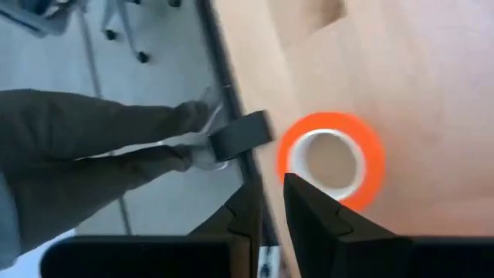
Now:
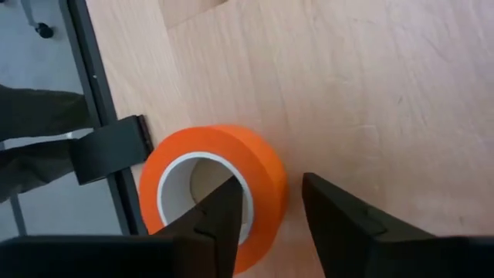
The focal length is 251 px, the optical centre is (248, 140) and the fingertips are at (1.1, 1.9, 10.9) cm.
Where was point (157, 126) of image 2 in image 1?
[276, 119]
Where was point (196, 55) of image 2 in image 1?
[305, 66]
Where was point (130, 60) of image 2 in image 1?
[255, 73]
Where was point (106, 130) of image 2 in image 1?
[236, 123]
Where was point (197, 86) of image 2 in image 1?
[306, 88]
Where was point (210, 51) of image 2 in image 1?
[315, 62]
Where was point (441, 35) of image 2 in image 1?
out of view
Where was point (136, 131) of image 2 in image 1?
[260, 123]
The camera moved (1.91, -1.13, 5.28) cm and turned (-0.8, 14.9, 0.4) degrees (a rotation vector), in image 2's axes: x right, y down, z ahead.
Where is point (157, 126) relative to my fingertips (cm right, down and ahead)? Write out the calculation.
Same point in image 1: (276, 119)
Lens distortion: small
With the camera's turn undone = (276, 119) rotated by (0.8, -14.9, -0.4) degrees = (210, 115)
Parallax in x = 210 - 157 = 53 px
Pixels from centre = 210 - 248 = -38 px
Depth = (focal length · move right - pixels from centre · move ahead) / parallax = (251 · 1.91 - (-38) · 5.28) / 53 = (479.41 - (-200.64)) / 53 = 680.05 / 53 = 12.8 cm
Right of the camera = (x - centre x) · depth / focal length = (157 - 248) · 12.8 / 251 = -4.6 cm
Down from the camera = (y - centre y) · depth / focal length = (126 - 140) · 12.8 / 251 = -0.7 cm
Offset = (right, down, depth) - fingertips = (-4.6, -0.7, 12.8) - (1.1, 1.9, 10.9) = (-5.7, -2.6, 1.9) cm
If I closed now, would that point be between the fingertips? no
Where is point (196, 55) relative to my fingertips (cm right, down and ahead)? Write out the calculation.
Same point in image 1: (305, 66)
Lens distortion: small
With the camera's turn undone = (305, 66) rotated by (0.8, -14.9, -0.4) degrees = (238, 64)
Parallax in x = 238 - 196 = 42 px
Pixels from centre = 238 - 248 = -10 px
Depth = (focal length · move right - pixels from centre · move ahead) / parallax = (251 · 1.91 - (-10) · 5.28) / 42 = (479.41 - (-52.8)) / 42 = 532.21 / 42 = 12.7 cm
Right of the camera = (x - centre x) · depth / focal length = (196 - 248) · 12.7 / 251 = -2.6 cm
Down from the camera = (y - centre y) · depth / focal length = (55 - 140) · 12.7 / 251 = -4.3 cm
Offset = (right, down, depth) - fingertips = (-2.6, -4.3, 12.7) - (1.1, 1.9, 10.9) = (-3.7, -6.2, 1.8) cm
If I closed now, would that point be between the fingertips? no
